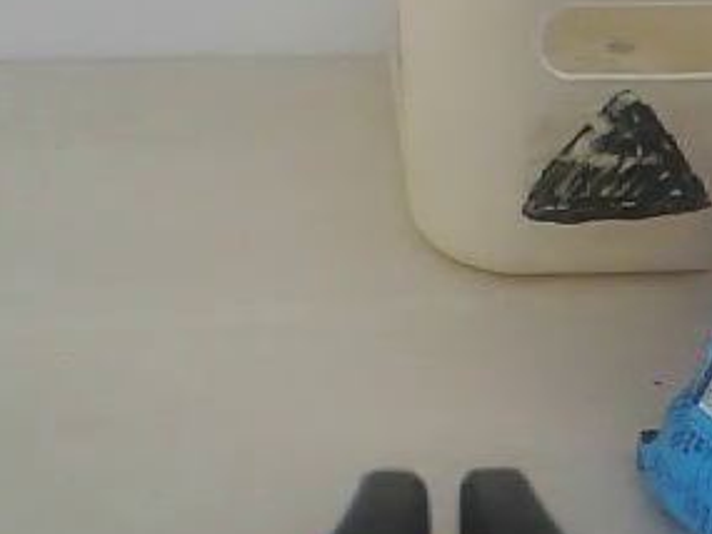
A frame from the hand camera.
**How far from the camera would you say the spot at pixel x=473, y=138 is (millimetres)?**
The camera is separated from the spot at pixel x=473, y=138 by 460 millimetres.

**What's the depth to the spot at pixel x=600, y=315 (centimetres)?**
The estimated depth of the spot at pixel x=600, y=315 from the camera is 47.5 centimetres.

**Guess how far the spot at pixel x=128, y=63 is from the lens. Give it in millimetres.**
From the lens, the spot at pixel x=128, y=63 is about 681 millimetres away.

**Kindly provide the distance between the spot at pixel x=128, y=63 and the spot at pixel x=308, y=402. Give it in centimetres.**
A string stretched from the spot at pixel x=128, y=63 to the spot at pixel x=308, y=402 would measure 31.3 centimetres.

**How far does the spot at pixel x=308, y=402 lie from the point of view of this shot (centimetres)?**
The distance between the lens and the spot at pixel x=308, y=402 is 43.3 centimetres.

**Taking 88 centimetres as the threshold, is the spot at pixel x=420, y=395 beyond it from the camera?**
No

